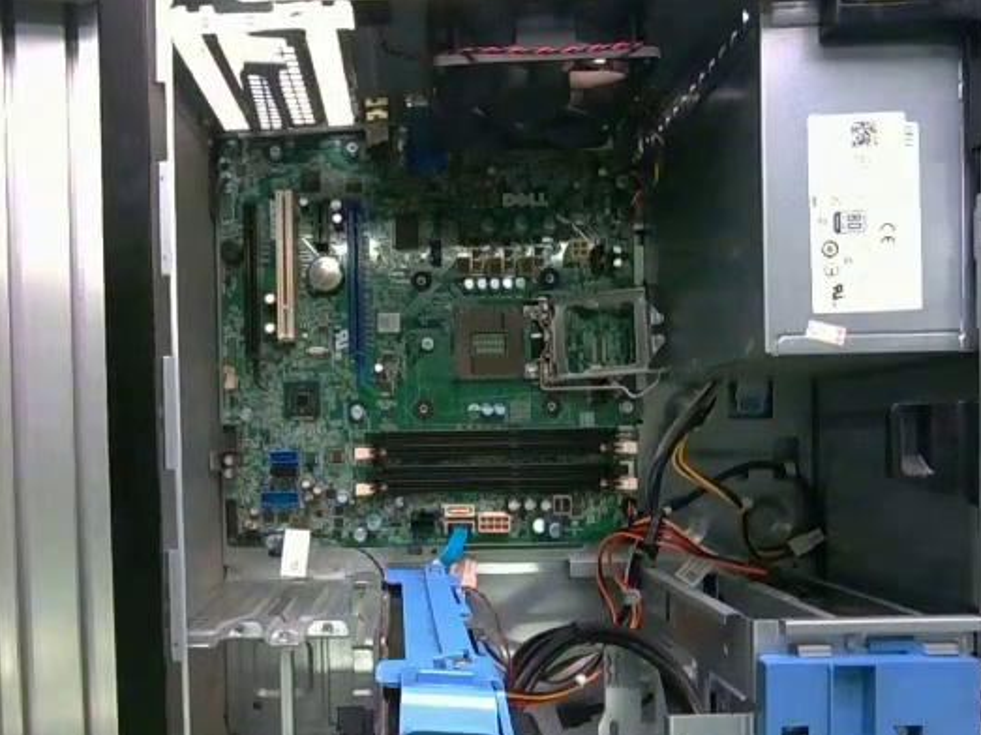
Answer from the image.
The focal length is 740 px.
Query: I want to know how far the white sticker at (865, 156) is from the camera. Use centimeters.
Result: 28.8 cm
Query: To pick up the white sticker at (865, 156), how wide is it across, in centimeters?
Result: 4.2 cm
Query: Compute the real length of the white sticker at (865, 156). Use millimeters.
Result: 77 mm
